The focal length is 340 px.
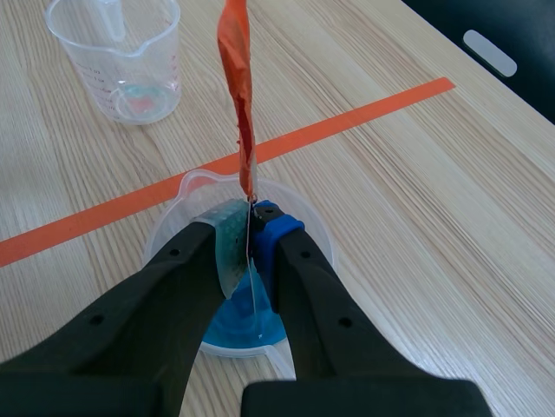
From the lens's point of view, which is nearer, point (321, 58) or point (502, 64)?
point (321, 58)

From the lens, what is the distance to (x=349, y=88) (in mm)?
367

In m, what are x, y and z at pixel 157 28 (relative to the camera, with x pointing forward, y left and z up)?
(0.290, 0.109, 0.154)

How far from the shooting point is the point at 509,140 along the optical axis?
356 mm

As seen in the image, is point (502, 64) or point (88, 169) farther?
point (502, 64)

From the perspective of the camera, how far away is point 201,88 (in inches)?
13.43

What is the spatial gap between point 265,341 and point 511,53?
58.4 centimetres

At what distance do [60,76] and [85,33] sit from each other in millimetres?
84

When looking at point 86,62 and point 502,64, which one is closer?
point 86,62

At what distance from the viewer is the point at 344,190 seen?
0.983 feet

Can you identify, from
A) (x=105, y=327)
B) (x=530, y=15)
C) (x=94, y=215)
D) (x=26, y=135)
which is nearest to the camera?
(x=105, y=327)

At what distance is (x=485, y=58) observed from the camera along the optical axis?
558 mm

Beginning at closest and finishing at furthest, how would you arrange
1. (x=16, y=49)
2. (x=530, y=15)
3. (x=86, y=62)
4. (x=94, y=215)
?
1. (x=86, y=62)
2. (x=94, y=215)
3. (x=16, y=49)
4. (x=530, y=15)

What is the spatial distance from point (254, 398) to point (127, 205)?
0.839ft

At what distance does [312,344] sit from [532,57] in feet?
2.056

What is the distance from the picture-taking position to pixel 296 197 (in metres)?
0.290

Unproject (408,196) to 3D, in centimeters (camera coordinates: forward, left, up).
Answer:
(30.4, -11.3, 0.9)

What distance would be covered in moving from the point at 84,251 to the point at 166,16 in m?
0.197

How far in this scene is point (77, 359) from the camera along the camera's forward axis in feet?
0.184

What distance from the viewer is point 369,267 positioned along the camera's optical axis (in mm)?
267

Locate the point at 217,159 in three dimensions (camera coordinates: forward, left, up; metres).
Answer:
(0.301, 0.058, 0.042)

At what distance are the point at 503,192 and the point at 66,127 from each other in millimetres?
408

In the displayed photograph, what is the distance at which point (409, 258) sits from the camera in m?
0.274
